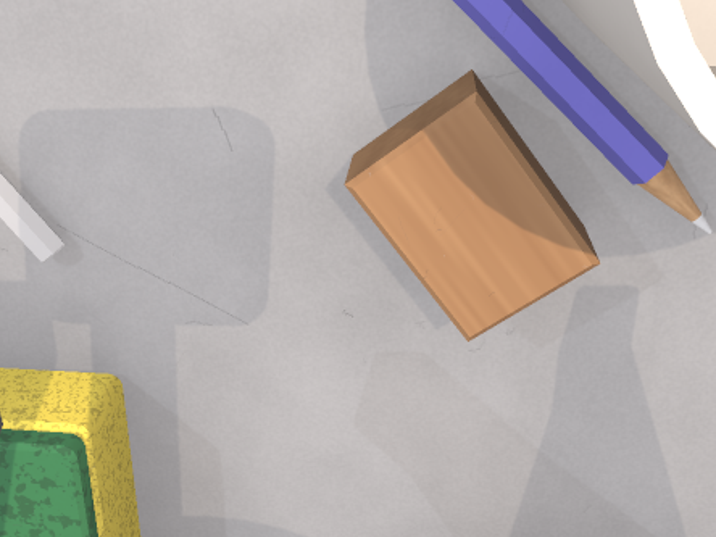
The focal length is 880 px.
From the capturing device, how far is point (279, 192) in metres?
0.165

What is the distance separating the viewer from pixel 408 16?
0.150 meters

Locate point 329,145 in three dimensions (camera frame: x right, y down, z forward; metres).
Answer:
(-0.005, -0.022, 0.160)

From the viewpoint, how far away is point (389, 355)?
17.7 centimetres

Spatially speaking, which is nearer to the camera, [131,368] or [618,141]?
[618,141]

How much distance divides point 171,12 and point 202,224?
0.132 ft

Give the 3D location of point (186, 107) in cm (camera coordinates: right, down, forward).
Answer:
(-3.2, -3.0, 15.9)

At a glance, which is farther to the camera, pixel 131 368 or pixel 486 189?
pixel 131 368

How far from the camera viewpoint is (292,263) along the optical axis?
17.1cm

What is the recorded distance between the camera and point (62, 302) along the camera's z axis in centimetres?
17.8

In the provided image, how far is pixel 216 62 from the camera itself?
0.156 metres

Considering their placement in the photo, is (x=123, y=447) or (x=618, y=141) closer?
(x=618, y=141)

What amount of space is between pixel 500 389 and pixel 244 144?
0.231 ft

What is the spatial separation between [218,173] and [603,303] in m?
0.077

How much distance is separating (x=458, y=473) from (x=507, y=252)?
0.204 feet

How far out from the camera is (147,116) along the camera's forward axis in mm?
161

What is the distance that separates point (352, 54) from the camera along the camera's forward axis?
0.153m
